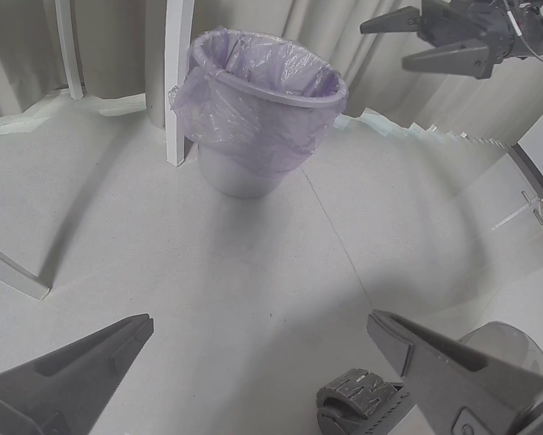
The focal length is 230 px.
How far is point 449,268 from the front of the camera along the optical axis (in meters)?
0.527

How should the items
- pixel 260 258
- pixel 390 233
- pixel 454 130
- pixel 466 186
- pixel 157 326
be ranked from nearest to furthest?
1. pixel 157 326
2. pixel 260 258
3. pixel 390 233
4. pixel 466 186
5. pixel 454 130

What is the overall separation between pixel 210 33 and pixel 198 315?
42.6cm

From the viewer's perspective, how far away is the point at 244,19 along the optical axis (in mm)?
366

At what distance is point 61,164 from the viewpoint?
1.159ft

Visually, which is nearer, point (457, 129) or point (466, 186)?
point (466, 186)

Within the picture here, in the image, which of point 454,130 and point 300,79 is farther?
point 454,130

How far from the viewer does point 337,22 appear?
15.22 inches

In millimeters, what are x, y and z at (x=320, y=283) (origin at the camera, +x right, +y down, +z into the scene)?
(86, 116, 403)

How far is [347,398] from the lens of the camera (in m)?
0.221

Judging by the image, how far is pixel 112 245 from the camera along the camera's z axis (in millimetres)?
321

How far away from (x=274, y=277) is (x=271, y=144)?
21.2 centimetres

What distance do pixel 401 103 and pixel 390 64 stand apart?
21.3 centimetres

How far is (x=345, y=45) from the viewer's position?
431mm

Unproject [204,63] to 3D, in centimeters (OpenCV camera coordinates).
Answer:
(-7.7, -18.2, 23.6)

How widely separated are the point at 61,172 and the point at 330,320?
1.853 feet

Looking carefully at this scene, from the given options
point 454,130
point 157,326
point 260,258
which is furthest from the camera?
point 454,130

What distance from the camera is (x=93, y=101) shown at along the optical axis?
0.464m

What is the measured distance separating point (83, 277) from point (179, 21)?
0.377m

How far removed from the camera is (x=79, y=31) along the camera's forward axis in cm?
30.4

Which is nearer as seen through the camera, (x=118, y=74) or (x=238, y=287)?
(x=238, y=287)

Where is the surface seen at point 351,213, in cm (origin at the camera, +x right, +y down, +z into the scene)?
(18.0, -0.8, 51.7)

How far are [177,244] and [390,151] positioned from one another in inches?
28.49
